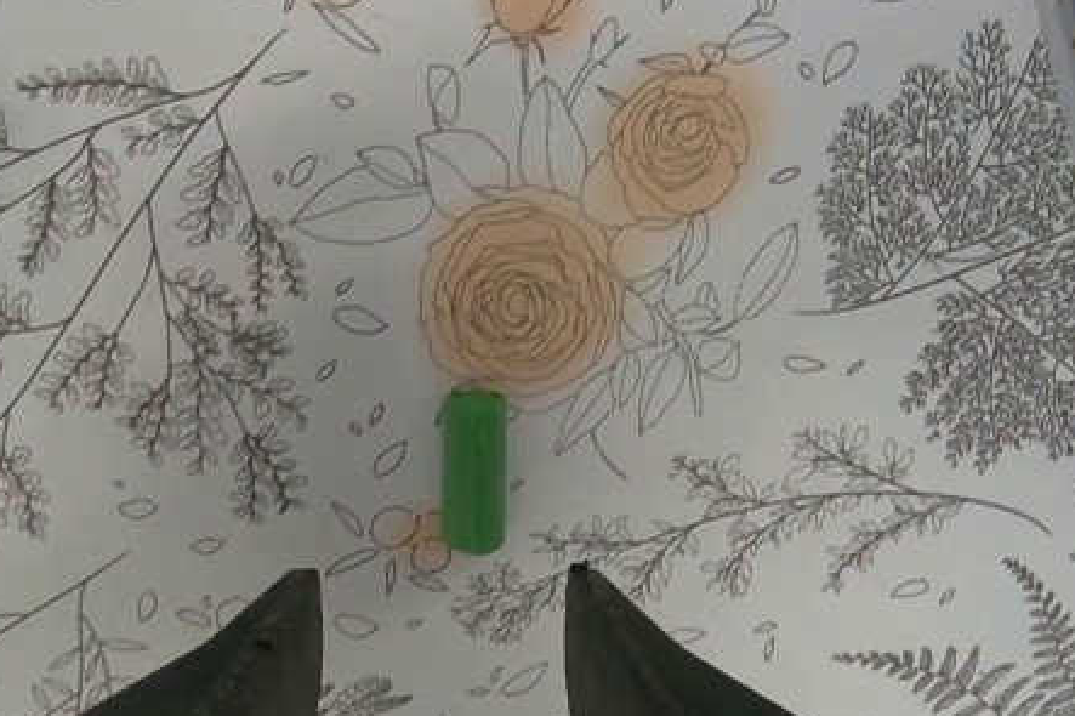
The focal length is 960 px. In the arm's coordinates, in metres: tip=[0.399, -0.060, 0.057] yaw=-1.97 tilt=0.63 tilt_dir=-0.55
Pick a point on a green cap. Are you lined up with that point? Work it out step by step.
Green cap: at (469, 413)
Going straight down, the gripper lands at: (423, 508)
Error right in the picture ≈ 0.009 m
Error up in the picture ≈ 0.020 m
Picture right, in the arm's axes = (cos(yaw), sin(yaw)) = (cos(-1.97), sin(-1.97)) = (-0.389, -0.921)
Picture up, in the arm's axes = (-sin(yaw), cos(yaw)) = (0.921, -0.389)
Move = error right * picture right + error up * picture up = 0.009 * (-0.389, -0.921) + 0.020 * (0.921, -0.389) = (0.015, -0.016) m
Goal = tip + move = (0.399, -0.060) + (0.015, -0.016) = (0.414, -0.076) m
Distance to move = sqrt(0.015^2 + (-0.016)^2) = 0.022 m
Lined up (within 0.02 m)? 0.022 >= 0.02, so no
